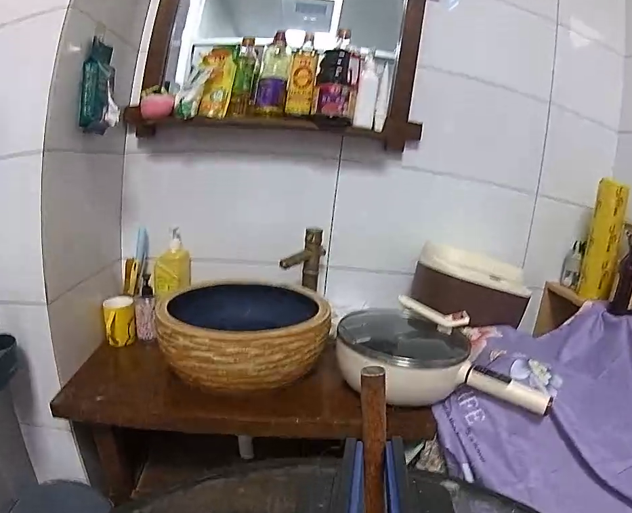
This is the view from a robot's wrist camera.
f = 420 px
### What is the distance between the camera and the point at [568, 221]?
approx. 1168 millimeters

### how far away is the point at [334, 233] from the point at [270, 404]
approx. 533 millimeters

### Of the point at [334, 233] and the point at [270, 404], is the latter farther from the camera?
nope

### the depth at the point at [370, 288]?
approx. 1187 millimeters

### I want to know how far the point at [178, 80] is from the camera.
approx. 1056 millimeters

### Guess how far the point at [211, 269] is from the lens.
approx. 1152 millimeters

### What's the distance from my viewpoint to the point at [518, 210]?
approx. 1157 millimeters

